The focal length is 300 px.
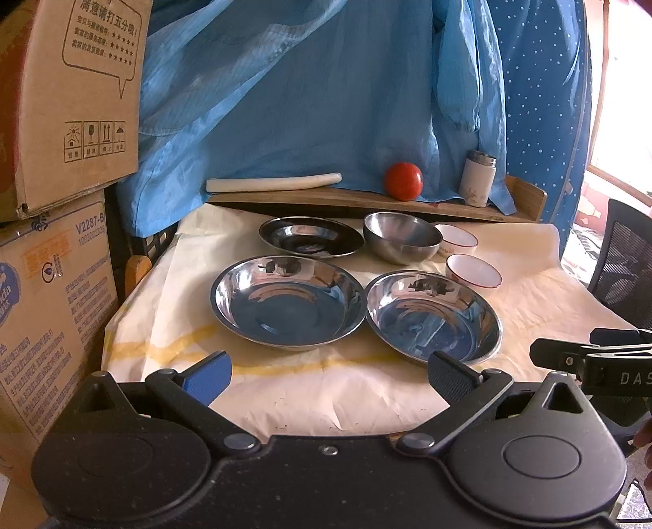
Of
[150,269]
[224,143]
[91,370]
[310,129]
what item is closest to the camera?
[91,370]

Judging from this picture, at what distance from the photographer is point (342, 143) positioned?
1.673 ft

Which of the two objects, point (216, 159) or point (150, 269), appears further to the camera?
point (216, 159)

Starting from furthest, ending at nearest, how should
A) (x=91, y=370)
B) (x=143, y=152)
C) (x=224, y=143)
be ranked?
(x=224, y=143) > (x=143, y=152) > (x=91, y=370)

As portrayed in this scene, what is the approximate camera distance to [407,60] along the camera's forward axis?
413 millimetres

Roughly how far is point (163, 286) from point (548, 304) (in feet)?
1.879

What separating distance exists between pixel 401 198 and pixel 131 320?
1.504 feet

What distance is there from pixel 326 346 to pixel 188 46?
14.61 inches

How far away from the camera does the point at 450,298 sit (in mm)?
379

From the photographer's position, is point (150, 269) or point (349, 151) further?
point (349, 151)

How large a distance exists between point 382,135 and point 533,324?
0.403m

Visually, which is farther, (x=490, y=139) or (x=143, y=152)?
(x=490, y=139)

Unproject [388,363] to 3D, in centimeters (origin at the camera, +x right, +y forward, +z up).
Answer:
(5.8, 29.3, -8.6)

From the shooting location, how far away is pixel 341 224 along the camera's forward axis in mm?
511

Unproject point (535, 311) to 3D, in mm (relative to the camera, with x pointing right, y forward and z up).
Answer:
(322, 398, -53)

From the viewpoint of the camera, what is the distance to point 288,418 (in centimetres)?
22.8

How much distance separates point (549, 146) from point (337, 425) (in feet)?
2.500

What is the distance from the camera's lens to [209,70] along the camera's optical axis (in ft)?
0.804

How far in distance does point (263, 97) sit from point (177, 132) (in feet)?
0.669

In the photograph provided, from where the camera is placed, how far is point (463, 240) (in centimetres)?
52.7

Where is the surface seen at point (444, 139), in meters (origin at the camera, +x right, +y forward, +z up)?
(0.231, 0.541, 0.280)

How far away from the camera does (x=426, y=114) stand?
468mm

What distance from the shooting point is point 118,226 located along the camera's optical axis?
0.305m
